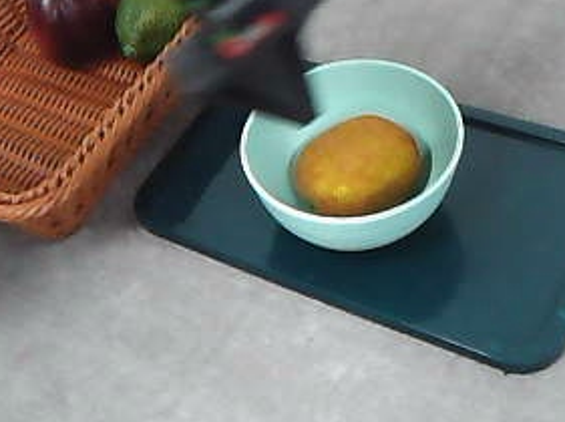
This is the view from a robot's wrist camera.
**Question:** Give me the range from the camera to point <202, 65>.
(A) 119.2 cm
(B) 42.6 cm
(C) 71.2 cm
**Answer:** (B) 42.6 cm

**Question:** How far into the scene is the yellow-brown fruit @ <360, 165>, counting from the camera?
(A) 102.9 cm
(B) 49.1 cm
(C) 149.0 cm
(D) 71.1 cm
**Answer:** (B) 49.1 cm

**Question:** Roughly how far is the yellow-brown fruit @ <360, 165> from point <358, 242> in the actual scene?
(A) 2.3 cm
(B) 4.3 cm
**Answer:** (B) 4.3 cm

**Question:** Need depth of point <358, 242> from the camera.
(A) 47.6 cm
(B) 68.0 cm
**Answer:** (A) 47.6 cm

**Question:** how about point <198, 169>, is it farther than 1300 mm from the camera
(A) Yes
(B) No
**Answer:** (B) No

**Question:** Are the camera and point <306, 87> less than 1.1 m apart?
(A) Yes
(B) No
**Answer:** (A) Yes

